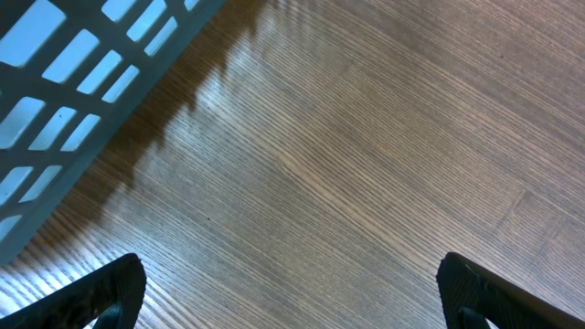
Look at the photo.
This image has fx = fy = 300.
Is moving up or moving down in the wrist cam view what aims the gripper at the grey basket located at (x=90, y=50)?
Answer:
up
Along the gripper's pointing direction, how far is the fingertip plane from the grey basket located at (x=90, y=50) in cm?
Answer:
7.4
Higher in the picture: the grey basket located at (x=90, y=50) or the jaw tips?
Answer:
the grey basket located at (x=90, y=50)
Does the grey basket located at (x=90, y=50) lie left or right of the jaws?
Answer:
left
